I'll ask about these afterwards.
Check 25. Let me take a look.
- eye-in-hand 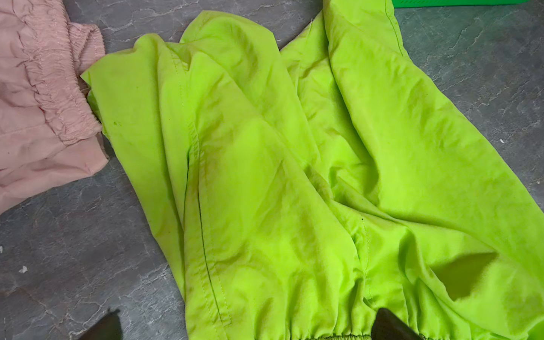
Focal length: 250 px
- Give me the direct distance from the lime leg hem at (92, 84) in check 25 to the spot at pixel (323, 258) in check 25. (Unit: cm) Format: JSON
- {"answer_cm": 28}
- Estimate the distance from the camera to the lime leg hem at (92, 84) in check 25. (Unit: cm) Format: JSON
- {"answer_cm": 24}
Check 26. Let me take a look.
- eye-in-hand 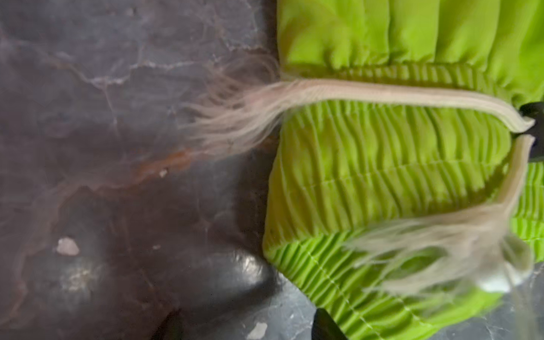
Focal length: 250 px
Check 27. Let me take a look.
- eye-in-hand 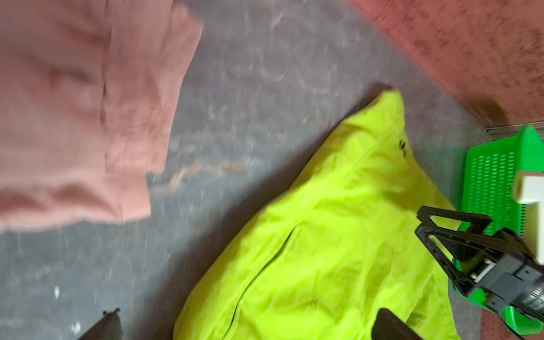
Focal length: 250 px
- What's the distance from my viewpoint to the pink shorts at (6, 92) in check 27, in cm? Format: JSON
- {"answer_cm": 15}
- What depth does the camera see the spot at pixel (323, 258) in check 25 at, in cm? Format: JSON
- {"answer_cm": 24}
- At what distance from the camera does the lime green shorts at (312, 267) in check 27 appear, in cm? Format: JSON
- {"answer_cm": 31}
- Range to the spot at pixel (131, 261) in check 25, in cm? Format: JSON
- {"answer_cm": 23}
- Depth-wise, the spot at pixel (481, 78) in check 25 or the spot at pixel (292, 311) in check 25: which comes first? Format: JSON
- {"answer": "spot at pixel (292, 311) in check 25"}
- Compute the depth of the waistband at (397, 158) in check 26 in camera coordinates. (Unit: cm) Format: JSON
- {"answer_cm": 9}
